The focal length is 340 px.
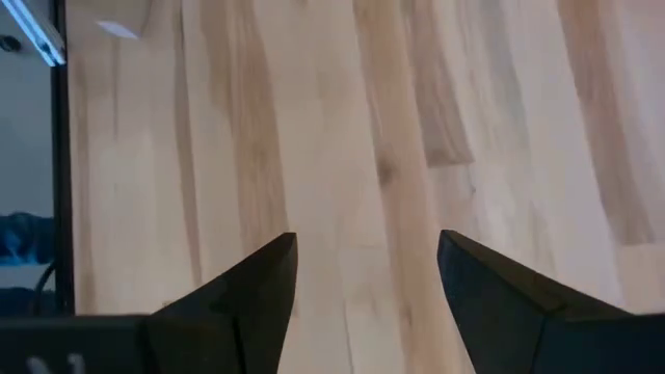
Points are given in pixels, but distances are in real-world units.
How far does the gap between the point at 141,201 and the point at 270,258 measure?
12.29 inches

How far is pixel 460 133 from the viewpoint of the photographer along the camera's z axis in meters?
0.290

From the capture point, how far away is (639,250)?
25.9 cm

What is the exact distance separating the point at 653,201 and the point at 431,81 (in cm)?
19.8

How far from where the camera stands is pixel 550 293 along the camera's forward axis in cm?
6.4

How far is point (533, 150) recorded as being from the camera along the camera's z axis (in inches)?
10.97

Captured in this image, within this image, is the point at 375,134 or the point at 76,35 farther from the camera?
the point at 76,35

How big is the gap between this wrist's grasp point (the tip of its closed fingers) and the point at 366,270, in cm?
19.3

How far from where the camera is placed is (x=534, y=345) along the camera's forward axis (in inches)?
2.39

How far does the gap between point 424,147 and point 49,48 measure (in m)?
0.422

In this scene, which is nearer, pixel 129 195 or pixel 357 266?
pixel 357 266

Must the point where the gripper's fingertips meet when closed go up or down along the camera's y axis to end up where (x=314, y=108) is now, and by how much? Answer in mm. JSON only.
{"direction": "up", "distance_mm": 95}

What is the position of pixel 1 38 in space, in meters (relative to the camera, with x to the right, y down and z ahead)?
(-0.381, -0.173, 0.382)

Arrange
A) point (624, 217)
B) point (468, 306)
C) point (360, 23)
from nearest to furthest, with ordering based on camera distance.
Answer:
point (468, 306)
point (624, 217)
point (360, 23)

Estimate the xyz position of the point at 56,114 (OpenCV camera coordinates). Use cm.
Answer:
(-30.6, -8.2, 36.6)

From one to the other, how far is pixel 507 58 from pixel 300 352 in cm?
31.7

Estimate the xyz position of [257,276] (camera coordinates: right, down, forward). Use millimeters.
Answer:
(-16, 19, 72)

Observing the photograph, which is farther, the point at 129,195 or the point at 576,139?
the point at 129,195

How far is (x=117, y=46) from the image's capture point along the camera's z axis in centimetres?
36.3

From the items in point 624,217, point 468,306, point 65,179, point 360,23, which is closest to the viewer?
point 468,306

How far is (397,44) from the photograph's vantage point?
0.308 m

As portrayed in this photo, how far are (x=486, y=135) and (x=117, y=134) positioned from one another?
0.366 m

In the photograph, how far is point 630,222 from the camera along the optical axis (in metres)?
0.261

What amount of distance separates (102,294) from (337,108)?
11.84 inches

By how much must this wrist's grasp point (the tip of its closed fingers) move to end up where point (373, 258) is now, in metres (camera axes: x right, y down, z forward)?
(0.025, 0.042, 0.184)

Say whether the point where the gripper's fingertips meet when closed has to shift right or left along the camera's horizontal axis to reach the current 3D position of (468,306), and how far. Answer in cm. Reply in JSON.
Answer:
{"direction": "right", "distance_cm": 2.4}

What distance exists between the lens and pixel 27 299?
0.325 metres
